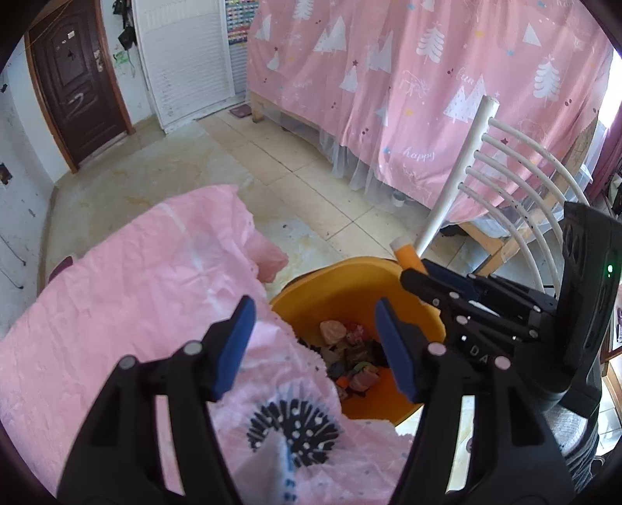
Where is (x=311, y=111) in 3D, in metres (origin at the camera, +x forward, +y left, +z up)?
(1.232, 0.018, 0.776)

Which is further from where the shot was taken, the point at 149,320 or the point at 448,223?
the point at 448,223

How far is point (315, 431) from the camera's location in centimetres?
10.5

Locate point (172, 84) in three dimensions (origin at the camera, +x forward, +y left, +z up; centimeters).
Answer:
(144.7, 122.9, 140.0)

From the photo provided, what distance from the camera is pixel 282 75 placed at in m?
1.21

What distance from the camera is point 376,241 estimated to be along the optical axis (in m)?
1.14

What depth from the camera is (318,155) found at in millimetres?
1493

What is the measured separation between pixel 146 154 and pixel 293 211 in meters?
1.49

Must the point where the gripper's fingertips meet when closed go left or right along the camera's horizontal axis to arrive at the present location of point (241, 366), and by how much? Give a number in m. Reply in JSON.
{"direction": "left", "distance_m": 0.045}

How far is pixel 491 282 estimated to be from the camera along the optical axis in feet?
0.50

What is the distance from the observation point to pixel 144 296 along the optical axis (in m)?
0.15

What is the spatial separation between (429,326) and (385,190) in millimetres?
985

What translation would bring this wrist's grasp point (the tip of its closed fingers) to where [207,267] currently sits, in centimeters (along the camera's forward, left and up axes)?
(4.1, 8.2, 1.8)

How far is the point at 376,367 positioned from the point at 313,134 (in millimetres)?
1324

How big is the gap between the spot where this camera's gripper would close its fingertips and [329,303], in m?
0.27

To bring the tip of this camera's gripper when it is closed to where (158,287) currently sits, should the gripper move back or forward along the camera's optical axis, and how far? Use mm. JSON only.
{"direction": "forward", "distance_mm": 22}

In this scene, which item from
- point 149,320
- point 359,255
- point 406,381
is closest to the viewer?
point 406,381

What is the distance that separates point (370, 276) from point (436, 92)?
0.90m

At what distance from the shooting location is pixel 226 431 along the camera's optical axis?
101mm

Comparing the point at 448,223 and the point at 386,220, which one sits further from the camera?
the point at 386,220

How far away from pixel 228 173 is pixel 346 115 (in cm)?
79.7

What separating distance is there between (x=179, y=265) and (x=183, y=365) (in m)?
0.12

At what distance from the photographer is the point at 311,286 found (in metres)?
0.31

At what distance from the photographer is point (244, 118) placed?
180.8 cm

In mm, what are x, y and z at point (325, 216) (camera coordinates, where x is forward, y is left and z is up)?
(1208, -53, 147)

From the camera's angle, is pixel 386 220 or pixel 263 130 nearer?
pixel 386 220

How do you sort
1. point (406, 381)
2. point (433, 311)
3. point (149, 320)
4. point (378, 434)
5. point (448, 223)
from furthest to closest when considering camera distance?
point (448, 223) → point (433, 311) → point (149, 320) → point (378, 434) → point (406, 381)
